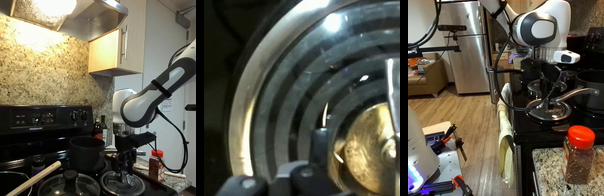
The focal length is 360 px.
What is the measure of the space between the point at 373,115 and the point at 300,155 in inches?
1.72

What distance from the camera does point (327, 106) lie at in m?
0.181

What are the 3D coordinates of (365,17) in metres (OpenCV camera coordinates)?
(0.030, -0.037, 0.166)

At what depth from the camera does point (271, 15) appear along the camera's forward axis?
181mm

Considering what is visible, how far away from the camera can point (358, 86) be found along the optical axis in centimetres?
17.6

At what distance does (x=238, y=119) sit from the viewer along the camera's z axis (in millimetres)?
189

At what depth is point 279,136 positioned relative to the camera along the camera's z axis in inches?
7.43

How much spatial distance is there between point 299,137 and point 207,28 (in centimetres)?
7.3

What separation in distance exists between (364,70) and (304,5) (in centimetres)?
4.1

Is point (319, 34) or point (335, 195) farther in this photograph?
point (319, 34)

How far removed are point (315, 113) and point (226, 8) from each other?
0.069m

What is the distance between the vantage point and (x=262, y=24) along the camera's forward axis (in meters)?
0.184

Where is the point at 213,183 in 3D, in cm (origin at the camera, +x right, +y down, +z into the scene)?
(-5.1, 5.0, 21.2)

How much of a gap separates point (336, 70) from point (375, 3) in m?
0.036

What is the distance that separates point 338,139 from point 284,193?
0.254 ft

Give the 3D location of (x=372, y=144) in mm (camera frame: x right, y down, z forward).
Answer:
(36, 24, 183)

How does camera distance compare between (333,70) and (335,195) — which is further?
(333,70)

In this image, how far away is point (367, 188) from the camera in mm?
191

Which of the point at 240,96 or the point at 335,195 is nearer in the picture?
the point at 335,195

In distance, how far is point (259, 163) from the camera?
7.63 inches

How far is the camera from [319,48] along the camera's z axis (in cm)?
17.3
